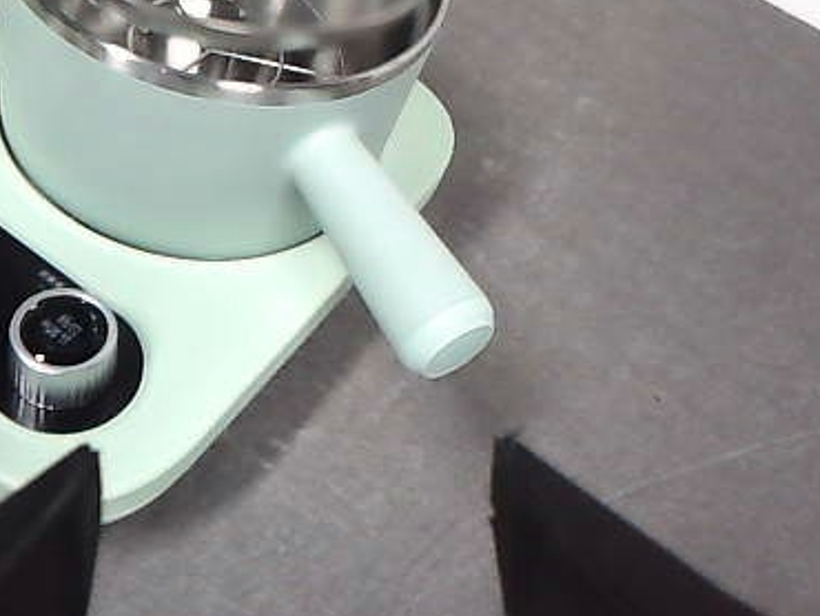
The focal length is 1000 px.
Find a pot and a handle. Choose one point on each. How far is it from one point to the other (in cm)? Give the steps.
Pot: at (136, 60), depth ~ 29.8 cm
Handle: at (433, 311), depth ~ 28.4 cm
Difference in the image plane ~ 11.4 cm
Depth difference = 29.8 - 28.4 = 1.4 cm
Total distance = sqrt(difference in the image plane**2 + depth difference**2) = sqrt(11.4**2 + 1.4**2) = 11.5 cm
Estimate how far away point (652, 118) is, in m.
0.568
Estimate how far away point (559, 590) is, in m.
0.097
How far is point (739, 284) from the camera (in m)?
0.497
